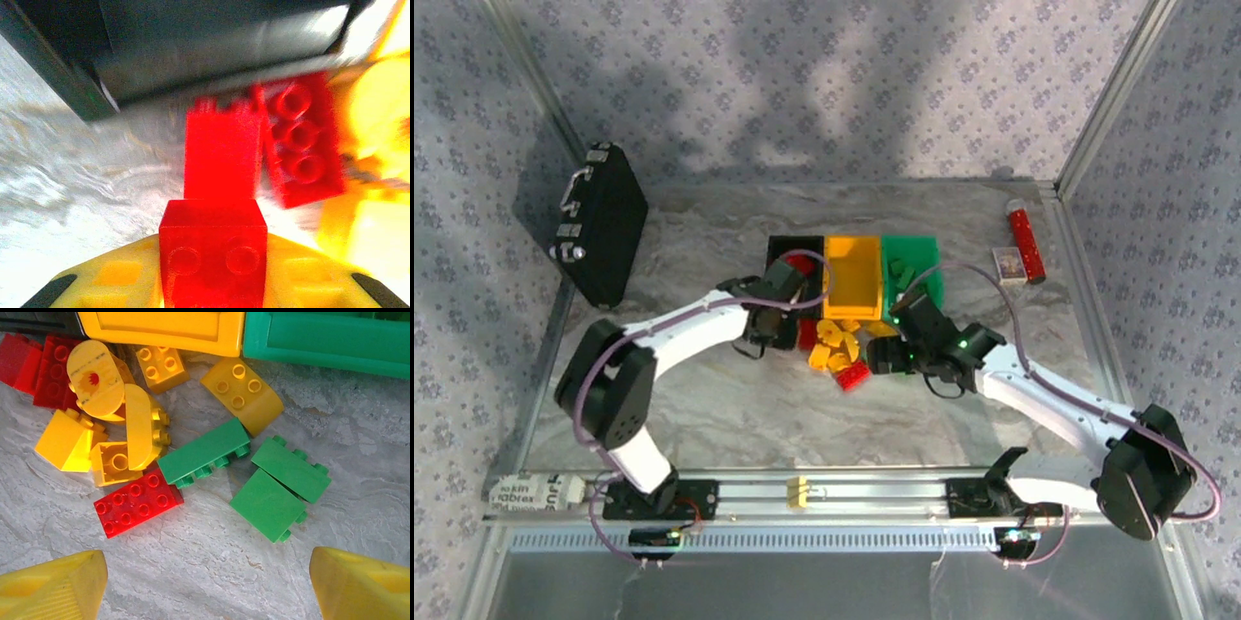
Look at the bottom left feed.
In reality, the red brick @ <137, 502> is 1.2 in wide.
